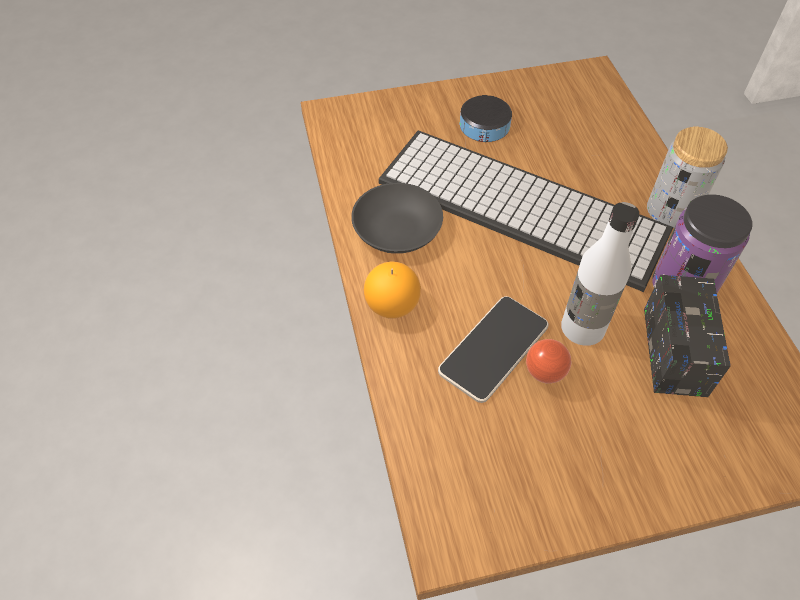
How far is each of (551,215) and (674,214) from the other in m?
0.18

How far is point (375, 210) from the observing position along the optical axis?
111.2cm

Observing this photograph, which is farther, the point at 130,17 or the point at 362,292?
the point at 130,17

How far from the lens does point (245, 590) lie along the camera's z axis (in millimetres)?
1438

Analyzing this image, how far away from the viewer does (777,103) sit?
7.516 ft

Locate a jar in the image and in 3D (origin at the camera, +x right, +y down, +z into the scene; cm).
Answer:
(706, 240), at (38.0, -7.4, 90.6)

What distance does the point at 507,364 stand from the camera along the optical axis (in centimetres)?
95.6

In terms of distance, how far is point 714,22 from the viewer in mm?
2541

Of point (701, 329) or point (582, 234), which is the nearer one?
point (701, 329)

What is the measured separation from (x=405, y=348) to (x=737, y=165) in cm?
157.6

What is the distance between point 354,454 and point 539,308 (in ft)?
2.41

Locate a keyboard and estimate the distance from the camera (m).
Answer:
(520,203), 1.115 m

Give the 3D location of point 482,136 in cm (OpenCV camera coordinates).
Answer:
(13.5, -26.8, 120.0)

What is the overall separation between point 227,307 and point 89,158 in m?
0.72

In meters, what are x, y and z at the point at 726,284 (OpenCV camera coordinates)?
(0.465, -0.022, 1.043)

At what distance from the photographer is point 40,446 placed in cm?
161.5

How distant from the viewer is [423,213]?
110.8cm

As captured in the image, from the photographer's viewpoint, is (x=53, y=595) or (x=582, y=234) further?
(x=53, y=595)

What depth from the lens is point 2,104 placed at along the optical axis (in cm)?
228.5
